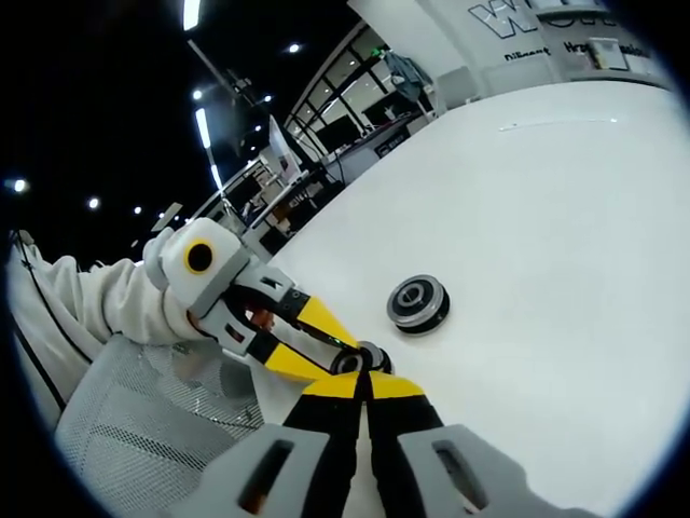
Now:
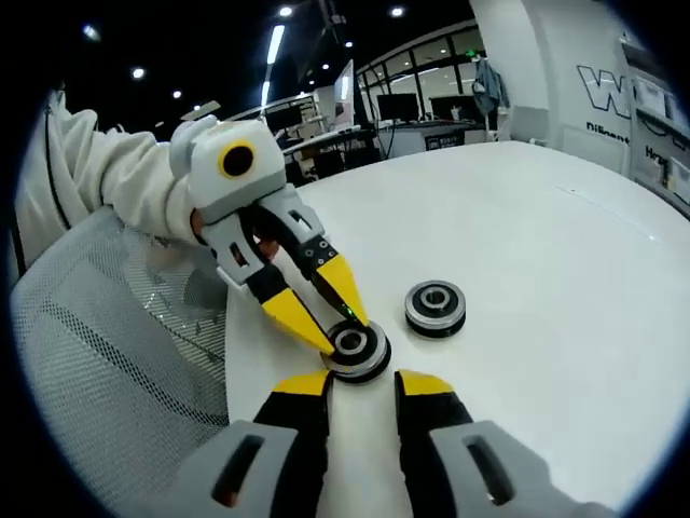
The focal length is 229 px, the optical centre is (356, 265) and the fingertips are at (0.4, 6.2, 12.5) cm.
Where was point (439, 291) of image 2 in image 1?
[413, 288]
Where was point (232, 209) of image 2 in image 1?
[215, 298]
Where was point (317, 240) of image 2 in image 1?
[290, 293]
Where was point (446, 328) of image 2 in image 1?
[432, 317]
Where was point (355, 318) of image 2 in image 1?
[345, 345]
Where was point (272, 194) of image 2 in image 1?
[242, 271]
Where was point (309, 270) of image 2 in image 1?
[294, 320]
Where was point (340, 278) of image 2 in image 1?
[319, 317]
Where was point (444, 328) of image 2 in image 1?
[430, 318]
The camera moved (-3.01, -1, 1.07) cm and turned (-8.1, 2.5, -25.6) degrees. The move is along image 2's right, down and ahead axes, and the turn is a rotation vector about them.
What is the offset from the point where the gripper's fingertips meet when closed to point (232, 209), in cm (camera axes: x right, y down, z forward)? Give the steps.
Same point in image 1: (215, 298)
Lens distortion: too large to triangulate
Depth by eye ≈ 14.6 cm
Right of the camera ≈ -9.1 cm
Down from the camera ≈ -4.1 cm
Offset = (right, down, depth) − fingertips = (-9.1, -4.1, 14.6) − (0.4, 6.2, 12.5) = (-9.5, -10.3, 2.1) cm
Would closing now pinch that exact spot? no
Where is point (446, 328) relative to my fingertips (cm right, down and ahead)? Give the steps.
Same point in image 1: (432, 317)
Lens distortion: too large to triangulate
Depth by eye ≈ 13.1 cm
Right of the camera ≈ 5.6 cm
Down from the camera ≈ 3.9 cm
Offset = (right, down, depth) − fingertips = (5.6, 3.9, 13.1) − (0.4, 6.2, 12.5) = (5.2, -2.3, 0.6) cm
Would closing now pinch that exact spot? no
